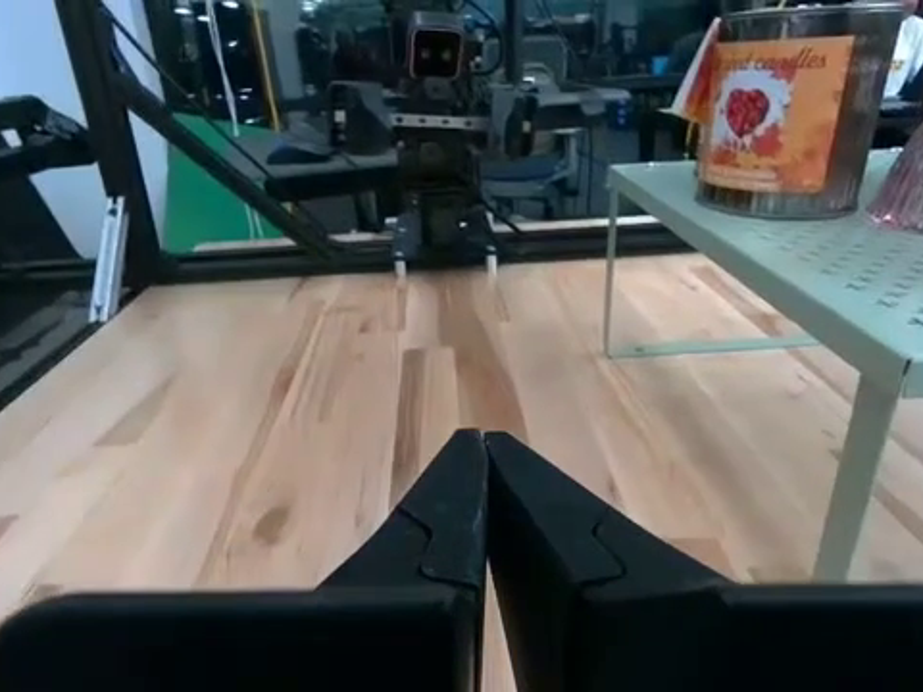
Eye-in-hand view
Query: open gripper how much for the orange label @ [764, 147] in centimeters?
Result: 5.4
